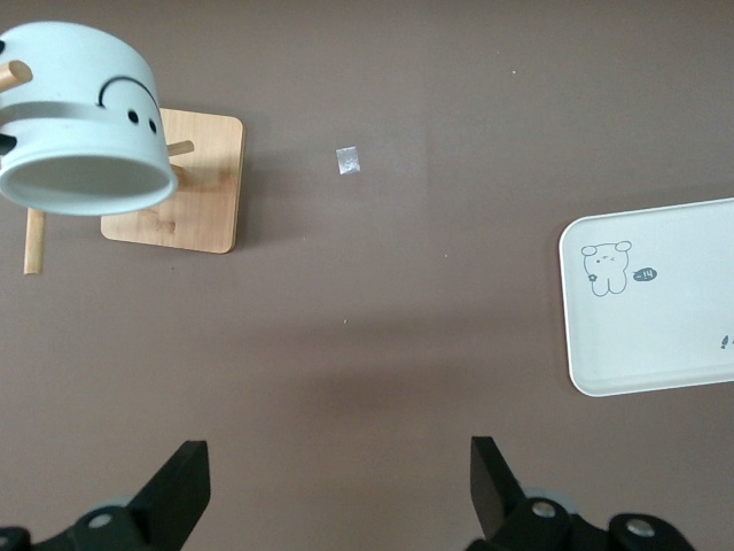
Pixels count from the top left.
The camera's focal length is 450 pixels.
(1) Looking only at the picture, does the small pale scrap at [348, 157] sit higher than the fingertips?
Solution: yes
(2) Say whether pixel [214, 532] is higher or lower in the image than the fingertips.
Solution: lower
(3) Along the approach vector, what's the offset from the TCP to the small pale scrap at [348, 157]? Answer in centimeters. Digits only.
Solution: 37
